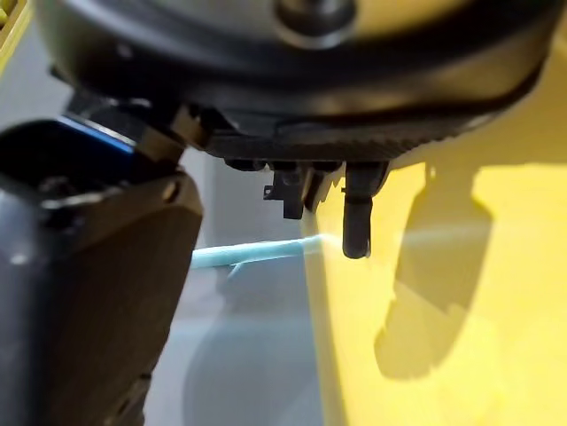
i need the depth for the surface at (523, 224) -> about 6.4cm
How far from the camera would you say the surface at (353, 317) is? -> about 14.3cm
Which one is closer up, the surface at (516, 368) or the surface at (392, 180)? -> the surface at (516, 368)
depth of the surface at (375, 61) -> about 4.8cm
Not the pixel distance, the real one: how far is the surface at (392, 180) from the surface at (516, 368)? -> about 10.4cm
Which one is more in the foreground, the surface at (73, 245) or the surface at (514, 319)? -> the surface at (73, 245)
dist the surface at (523, 224) to the surface at (514, 319)? -> about 5.7cm
Determine the distance from the surface at (353, 317) to the surface at (375, 61). -> about 12.6cm
